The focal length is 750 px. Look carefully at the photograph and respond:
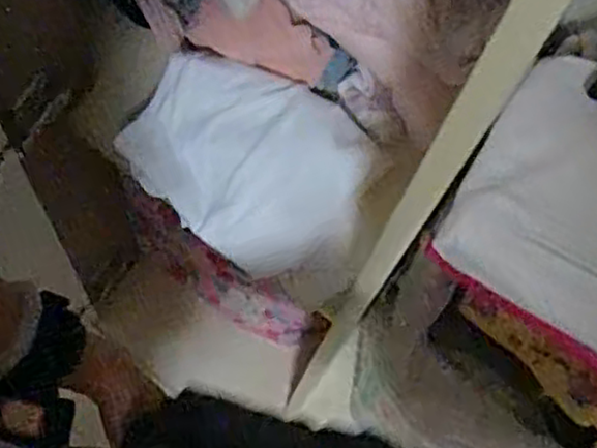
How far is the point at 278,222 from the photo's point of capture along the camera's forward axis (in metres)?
0.694

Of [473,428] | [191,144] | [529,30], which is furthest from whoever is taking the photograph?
[473,428]

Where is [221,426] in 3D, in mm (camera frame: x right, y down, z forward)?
(-53, 138, 527)

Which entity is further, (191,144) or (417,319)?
(417,319)

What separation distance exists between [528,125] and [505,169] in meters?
0.045

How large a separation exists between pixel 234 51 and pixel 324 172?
0.147 meters

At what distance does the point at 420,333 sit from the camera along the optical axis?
82.9 centimetres

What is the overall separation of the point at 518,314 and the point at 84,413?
42.1 cm

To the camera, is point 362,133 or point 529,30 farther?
point 362,133

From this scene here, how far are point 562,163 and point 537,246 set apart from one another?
0.080 meters

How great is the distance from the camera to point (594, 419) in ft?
2.463

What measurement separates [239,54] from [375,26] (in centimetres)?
13.7

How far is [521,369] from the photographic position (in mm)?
790

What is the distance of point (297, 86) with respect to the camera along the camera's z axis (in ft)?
2.342

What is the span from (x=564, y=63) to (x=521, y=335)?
0.268 meters

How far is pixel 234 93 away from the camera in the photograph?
69.8 centimetres

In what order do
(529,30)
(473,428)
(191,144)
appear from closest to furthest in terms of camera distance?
(529,30) → (191,144) → (473,428)

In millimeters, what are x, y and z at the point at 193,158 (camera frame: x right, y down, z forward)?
(-98, -61, 692)

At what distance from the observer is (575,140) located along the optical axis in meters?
0.711

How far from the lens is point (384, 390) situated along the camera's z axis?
33.47 inches

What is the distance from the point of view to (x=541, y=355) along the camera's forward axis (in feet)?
2.450

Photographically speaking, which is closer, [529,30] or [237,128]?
[529,30]

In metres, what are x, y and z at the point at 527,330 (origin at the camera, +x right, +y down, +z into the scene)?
(0.216, 0.099, 0.742)
